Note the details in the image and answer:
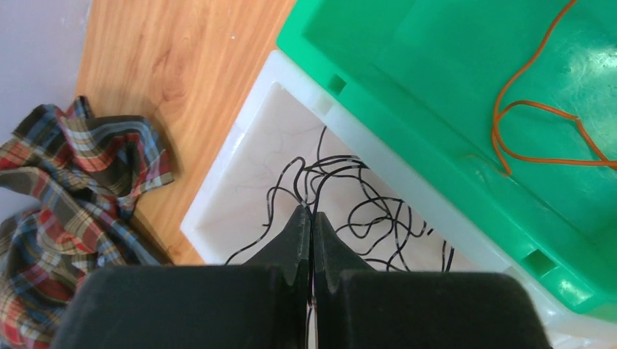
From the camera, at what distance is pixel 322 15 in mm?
120

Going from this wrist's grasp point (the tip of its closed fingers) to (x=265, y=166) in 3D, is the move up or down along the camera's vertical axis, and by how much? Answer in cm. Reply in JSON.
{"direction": "up", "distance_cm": 2.5}

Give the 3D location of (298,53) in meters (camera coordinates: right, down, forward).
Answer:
(-0.006, -0.049, 0.124)

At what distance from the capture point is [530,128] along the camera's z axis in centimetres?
15.0

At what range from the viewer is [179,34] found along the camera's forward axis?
272mm

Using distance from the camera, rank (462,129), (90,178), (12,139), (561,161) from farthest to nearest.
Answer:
(12,139), (90,178), (462,129), (561,161)

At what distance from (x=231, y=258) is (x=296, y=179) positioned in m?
0.069

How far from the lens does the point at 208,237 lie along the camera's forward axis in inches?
7.13

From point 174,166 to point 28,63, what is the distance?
0.682ft

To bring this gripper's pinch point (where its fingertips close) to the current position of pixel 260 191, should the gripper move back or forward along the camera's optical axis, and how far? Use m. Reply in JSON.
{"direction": "forward", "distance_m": 0.053}

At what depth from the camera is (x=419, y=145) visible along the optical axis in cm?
10.6

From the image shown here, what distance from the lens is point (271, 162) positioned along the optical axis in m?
0.184

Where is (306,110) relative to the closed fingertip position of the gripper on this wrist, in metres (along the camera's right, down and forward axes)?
(-0.003, -0.054, 0.017)

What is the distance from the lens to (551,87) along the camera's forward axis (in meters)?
0.143

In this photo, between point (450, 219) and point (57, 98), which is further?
point (57, 98)

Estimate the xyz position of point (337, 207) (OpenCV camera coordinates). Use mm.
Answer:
(16, 20, 210)

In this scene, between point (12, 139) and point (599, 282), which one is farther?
point (12, 139)

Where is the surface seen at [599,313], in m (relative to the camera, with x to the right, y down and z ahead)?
(0.083, 0.040, 0.091)

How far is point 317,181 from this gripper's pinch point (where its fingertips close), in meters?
0.066

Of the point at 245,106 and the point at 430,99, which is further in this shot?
the point at 430,99

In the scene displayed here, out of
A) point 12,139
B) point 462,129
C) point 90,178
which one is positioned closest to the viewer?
point 462,129

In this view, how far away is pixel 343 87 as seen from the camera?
0.121m

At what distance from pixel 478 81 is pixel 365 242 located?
11.3cm

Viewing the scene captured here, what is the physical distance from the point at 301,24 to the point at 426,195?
7.9cm

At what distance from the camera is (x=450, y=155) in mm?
109

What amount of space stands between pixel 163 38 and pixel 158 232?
7.76 inches

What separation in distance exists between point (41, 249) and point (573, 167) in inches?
20.24
